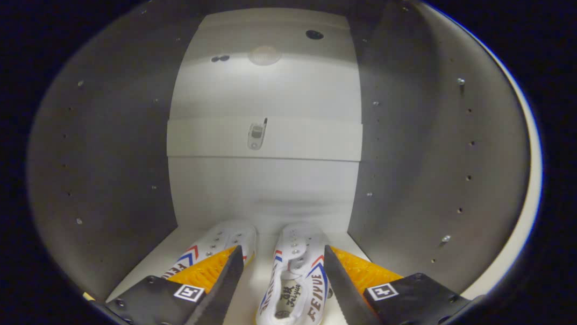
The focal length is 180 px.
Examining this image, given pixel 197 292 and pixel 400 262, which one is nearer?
pixel 197 292

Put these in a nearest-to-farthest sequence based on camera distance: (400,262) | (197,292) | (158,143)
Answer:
(197,292)
(400,262)
(158,143)

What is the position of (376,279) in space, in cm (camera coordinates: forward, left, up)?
(7.2, -5.3, -7.8)

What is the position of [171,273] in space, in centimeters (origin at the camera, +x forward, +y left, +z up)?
(10.8, 11.4, -11.7)

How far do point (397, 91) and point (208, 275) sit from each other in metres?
0.270

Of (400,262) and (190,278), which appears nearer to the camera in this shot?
(190,278)

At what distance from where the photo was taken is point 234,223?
26.0 centimetres

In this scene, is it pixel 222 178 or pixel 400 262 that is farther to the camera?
pixel 222 178

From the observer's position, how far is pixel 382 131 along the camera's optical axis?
0.684 ft

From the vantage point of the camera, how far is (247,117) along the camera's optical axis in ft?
0.842

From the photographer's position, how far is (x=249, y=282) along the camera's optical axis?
15.2cm

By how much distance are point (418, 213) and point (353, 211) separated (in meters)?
0.152

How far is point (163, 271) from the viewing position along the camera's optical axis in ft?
0.445

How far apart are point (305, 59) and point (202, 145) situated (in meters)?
0.238

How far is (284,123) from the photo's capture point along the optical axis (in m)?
0.261

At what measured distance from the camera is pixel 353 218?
268 millimetres

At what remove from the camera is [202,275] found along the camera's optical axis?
79mm

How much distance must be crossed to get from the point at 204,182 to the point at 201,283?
8.41 inches

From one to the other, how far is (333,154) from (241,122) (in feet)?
0.498

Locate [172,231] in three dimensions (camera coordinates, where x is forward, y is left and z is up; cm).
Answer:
(24.2, 20.9, -13.5)

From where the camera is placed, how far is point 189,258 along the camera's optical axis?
145 millimetres

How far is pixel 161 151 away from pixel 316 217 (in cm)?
28.8

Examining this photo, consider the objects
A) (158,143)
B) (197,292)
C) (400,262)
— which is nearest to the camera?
(197,292)
